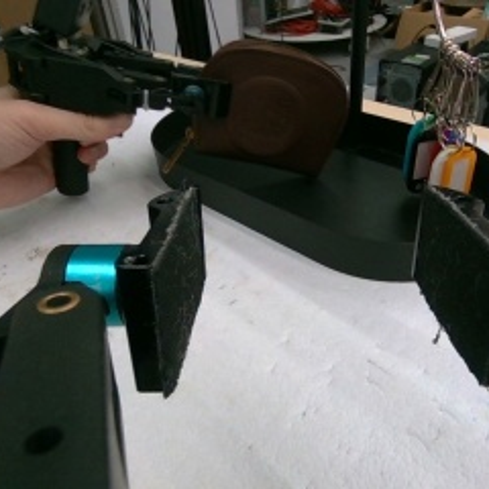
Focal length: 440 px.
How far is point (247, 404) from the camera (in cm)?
20.5
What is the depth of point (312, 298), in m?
0.255
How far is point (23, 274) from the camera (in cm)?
28.8
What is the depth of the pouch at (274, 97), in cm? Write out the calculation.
Actual size: about 8.3 cm
Endpoints: (260, 162), (285, 47)
Apparent size = sqrt((285 - 260)^2 + (162 - 47)^2) = 118 px
Depth = focal length * actual size / apparent size = 440 * 8.3 / 118 = 30.9 cm
